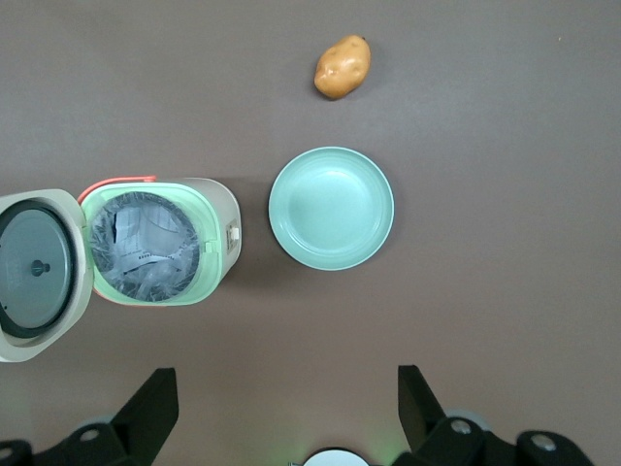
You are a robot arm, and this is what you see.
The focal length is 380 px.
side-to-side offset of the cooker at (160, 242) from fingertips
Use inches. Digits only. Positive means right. -7
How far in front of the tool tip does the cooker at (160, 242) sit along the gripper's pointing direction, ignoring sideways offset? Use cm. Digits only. 31
